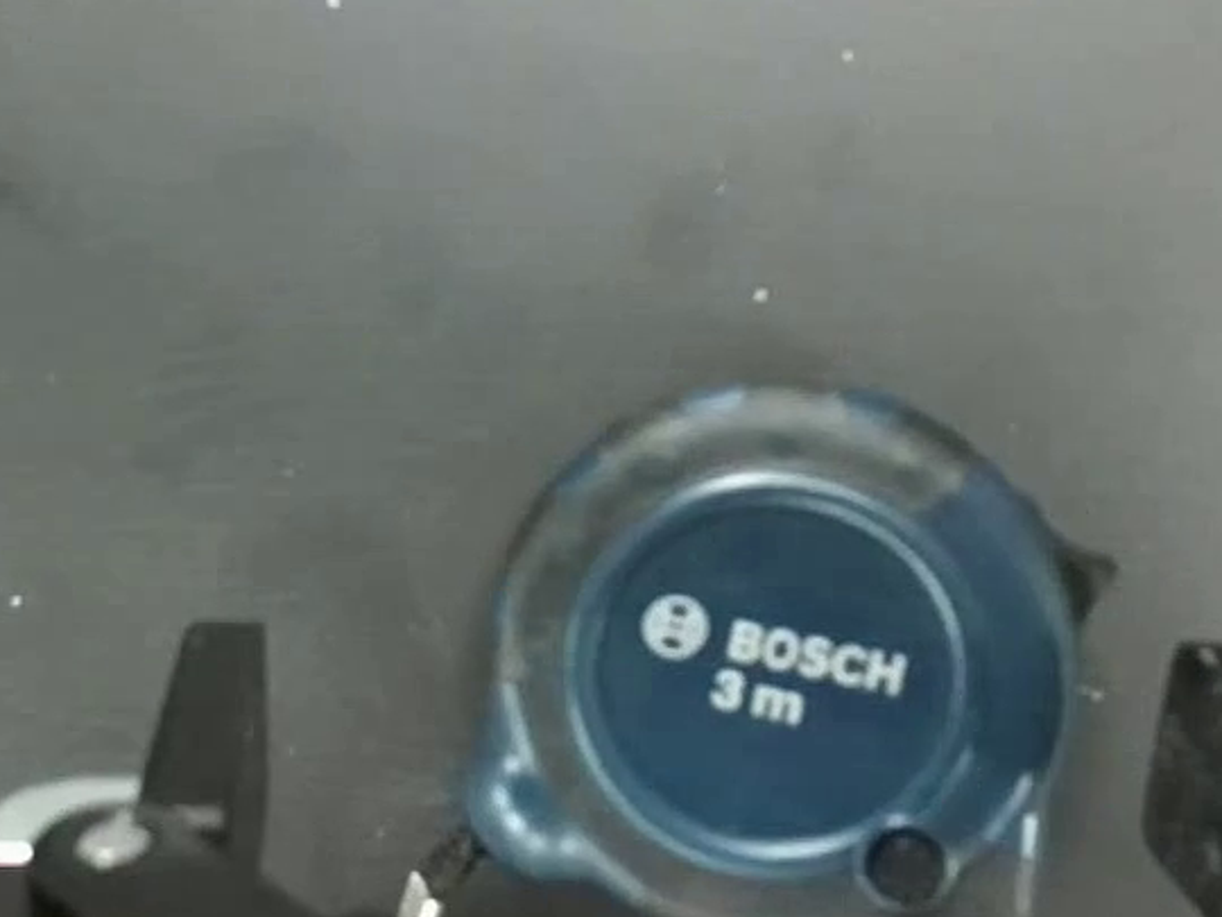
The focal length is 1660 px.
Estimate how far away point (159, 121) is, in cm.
21.8
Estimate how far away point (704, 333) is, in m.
0.205
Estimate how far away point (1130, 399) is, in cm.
19.5
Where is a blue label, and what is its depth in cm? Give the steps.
Pixel: (766, 623)
Endpoints: (625, 798), (906, 549)
Apparent span = sqrt((906 - 625)**2 + (798 - 549)**2) = 375 px
Actual span ~ 3.9 cm
Depth = focal length * actual span / apparent span = 1660 * 3.9 / 375 = 17.3 cm
